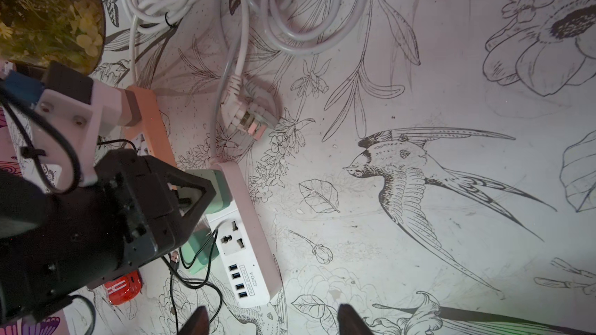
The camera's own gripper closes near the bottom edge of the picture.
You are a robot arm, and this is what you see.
Can you see if the strip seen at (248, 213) is left of the fingertips?
1) Yes
2) No
Answer:
1) Yes
Advance the TCP 5 inches along its approach direction: would it remain short of the strip?
1) No
2) Yes
Answer:
2) Yes
